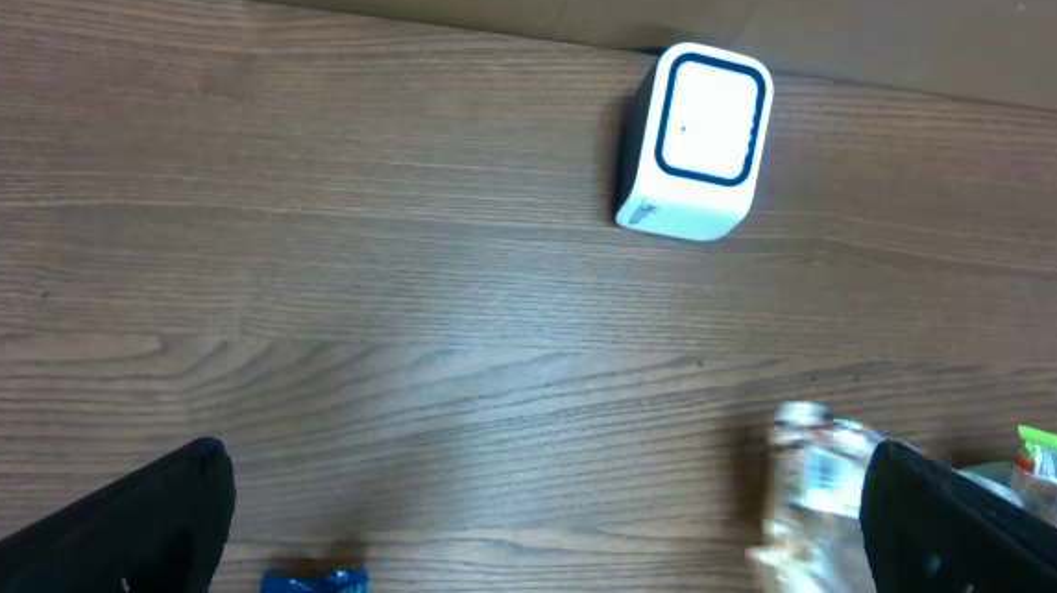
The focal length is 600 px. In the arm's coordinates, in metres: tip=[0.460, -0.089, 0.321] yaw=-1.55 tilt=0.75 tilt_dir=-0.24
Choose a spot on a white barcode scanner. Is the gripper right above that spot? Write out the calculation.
White barcode scanner: at (695, 124)
Going straight down, the gripper lands at: (423, 436)
Error right in the picture ~ 0.170 m
Error up in the picture ~ 0.210 m
Picture right, in the arm's axes = (cos(yaw), sin(yaw)) = (cos(-1.55), sin(-1.55)) = (0.021, -1.000)
Picture up, in the arm's axes = (-sin(yaw), cos(yaw)) = (1.000, 0.021)
Move = error right * picture right + error up * picture up = 0.170 * (0.021, -1.000) + 0.210 * (1.000, 0.021) = (0.214, -0.166) m
Goal = tip + move = (0.460, -0.089) + (0.214, -0.166) = (0.674, -0.255) m
Length of the move = sqrt(0.214**2 + (-0.166)**2) = 0.271 m
Lined up (within 0.02 m)? 0.271 >= 0.02, so no
